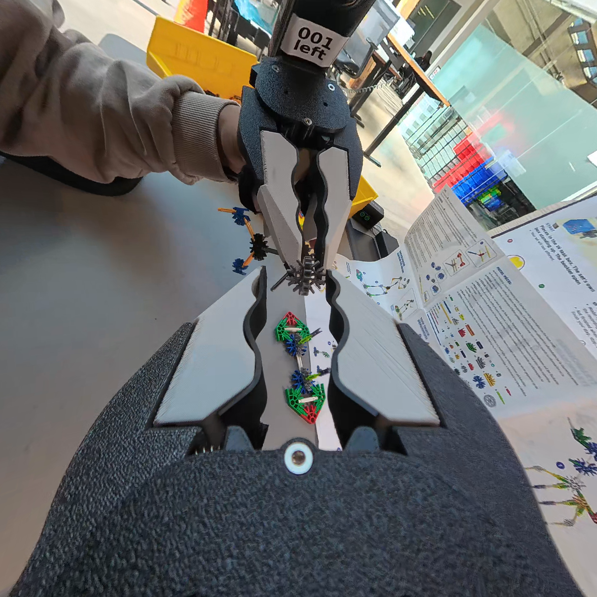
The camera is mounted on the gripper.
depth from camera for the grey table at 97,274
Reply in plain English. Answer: About 0.289m from the camera.
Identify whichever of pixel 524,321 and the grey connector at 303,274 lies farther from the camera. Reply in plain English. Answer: Pixel 524,321, it's more distant.
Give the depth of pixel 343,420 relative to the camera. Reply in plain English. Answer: Approximately 0.075m.
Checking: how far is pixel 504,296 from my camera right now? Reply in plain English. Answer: It's roughly 0.345m from the lens.
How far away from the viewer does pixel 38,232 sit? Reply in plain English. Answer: 0.276m, roughly.
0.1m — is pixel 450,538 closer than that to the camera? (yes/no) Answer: Yes.
